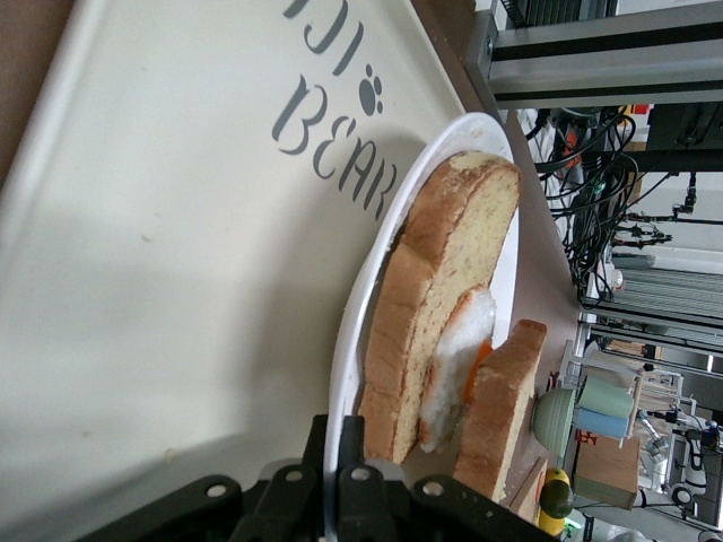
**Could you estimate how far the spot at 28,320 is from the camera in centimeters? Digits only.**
9.4

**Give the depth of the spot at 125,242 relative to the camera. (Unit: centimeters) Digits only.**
11.1

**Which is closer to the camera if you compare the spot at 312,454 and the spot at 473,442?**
spot at 312,454

